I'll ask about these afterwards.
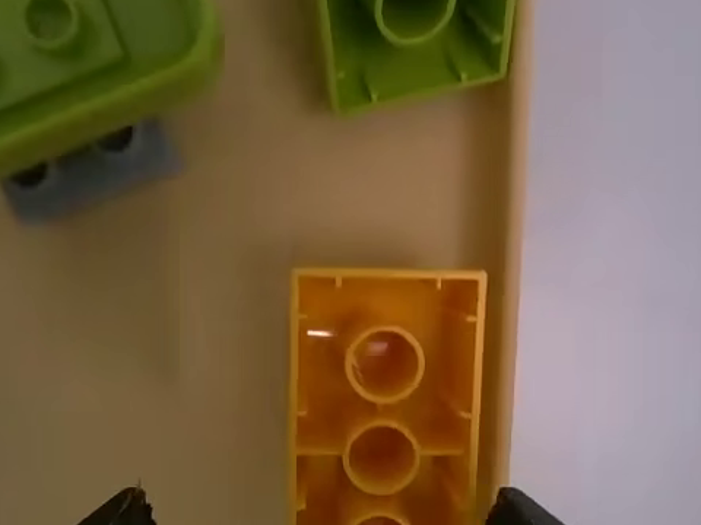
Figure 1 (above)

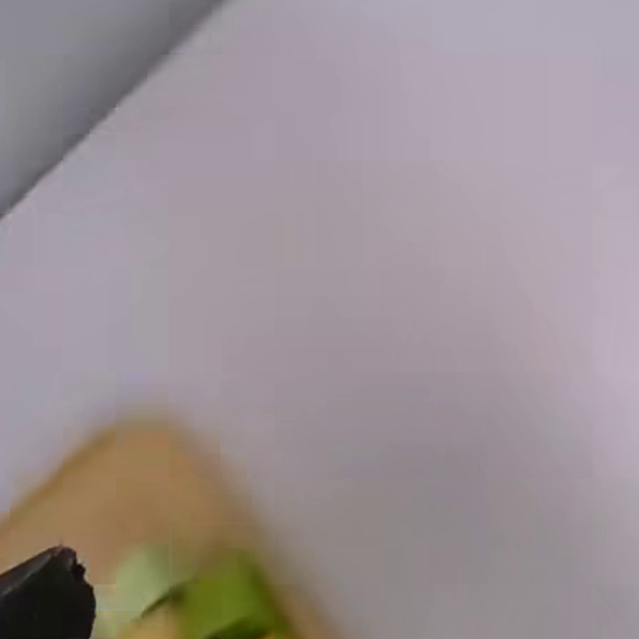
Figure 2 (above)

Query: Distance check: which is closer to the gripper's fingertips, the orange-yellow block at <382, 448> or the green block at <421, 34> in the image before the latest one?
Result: orange-yellow block
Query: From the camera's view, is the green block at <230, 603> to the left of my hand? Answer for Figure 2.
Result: yep
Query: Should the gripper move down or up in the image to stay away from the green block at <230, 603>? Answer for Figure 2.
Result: up
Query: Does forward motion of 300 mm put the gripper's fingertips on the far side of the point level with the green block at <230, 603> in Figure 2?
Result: yep
